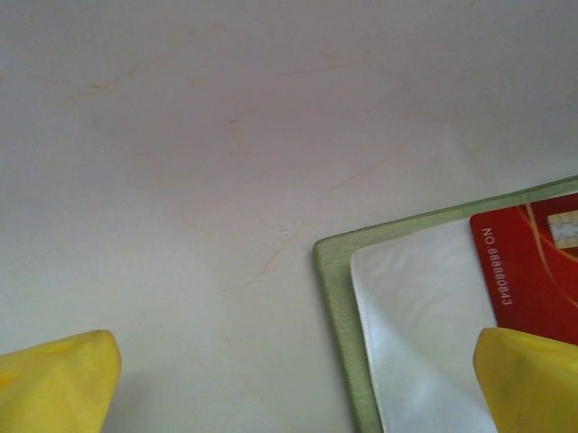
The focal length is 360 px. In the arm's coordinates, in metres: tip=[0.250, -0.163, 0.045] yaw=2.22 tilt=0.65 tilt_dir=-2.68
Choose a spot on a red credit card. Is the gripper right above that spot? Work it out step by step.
Red credit card: at (529, 271)
Where the gripper would land: (283, 332)
Error right in the picture ~ 0.086 m
Error up in the picture ~ 0.020 m
Picture right, in the arm's axes = (cos(yaw), sin(yaw)) = (cos(2.22), sin(2.22)) = (-0.605, 0.797)
Picture up, in the arm's axes = (-sin(yaw), cos(yaw)) = (-0.797, -0.605)
Move = error right * picture right + error up * picture up = 0.086 * (-0.605, 0.797) + 0.020 * (-0.797, -0.605) = (-0.068, 0.056) m
Target = tip + move = (0.250, -0.163) + (-0.068, 0.056) = (0.182, -0.107) m
Length of the move = sqrt((-0.068)**2 + 0.056**2) = 0.088 m
Lined up (within 0.02 m)? 0.088 >= 0.02, so no
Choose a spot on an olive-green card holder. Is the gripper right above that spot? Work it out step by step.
Olive-green card holder: at (335, 298)
Where the gripper would land: (283, 332)
Error right in the picture ~ 0.018 m
Error up in the picture ~ 0.011 m
Picture right, in the arm's axes = (cos(yaw), sin(yaw)) = (cos(2.22), sin(2.22)) = (-0.605, 0.797)
Picture up, in the arm's axes = (-sin(yaw), cos(yaw)) = (-0.797, -0.605)
Move = error right * picture right + error up * picture up = 0.018 * (-0.605, 0.797) + 0.011 * (-0.797, -0.605) = (-0.020, 0.008) m
Target = tip + move = (0.250, -0.163) + (-0.020, 0.008) = (0.230, -0.155) m
Length of the move = sqrt((-0.020)**2 + 0.008**2) = 0.022 m
Lined up (within 0.02 m)? 0.022 >= 0.02, so no
